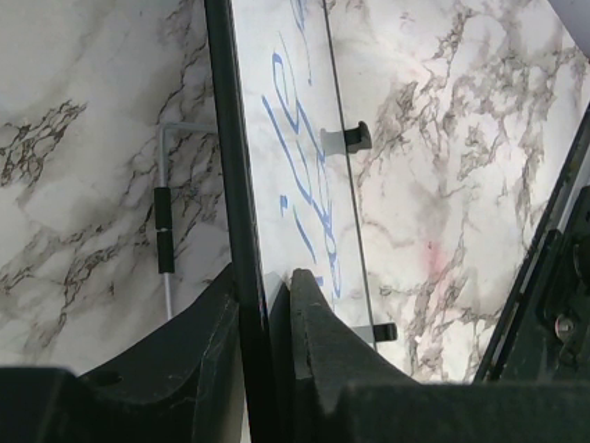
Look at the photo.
Query: So how far away from us is point x=574, y=270 in this picture? Answer in a sentence.
Result: The camera is separated from point x=574, y=270 by 0.578m.
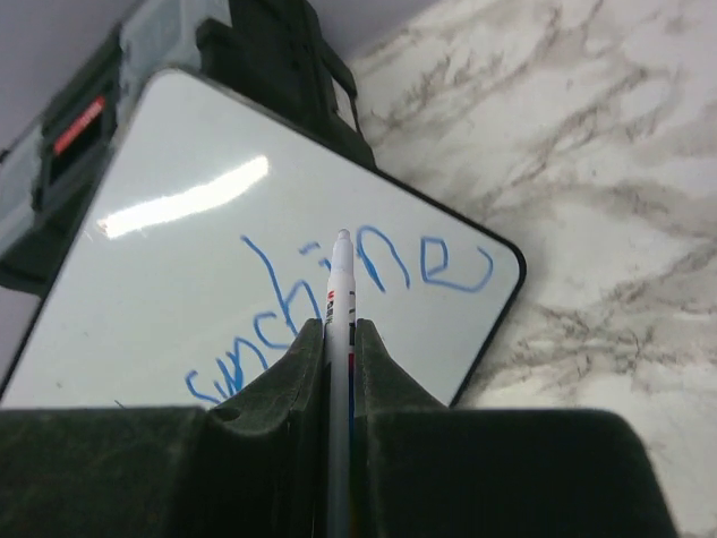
Query: So how far away from us is point x=162, y=16 in this picture? Answer in a sentence.
Result: The camera is separated from point x=162, y=16 by 0.361m.
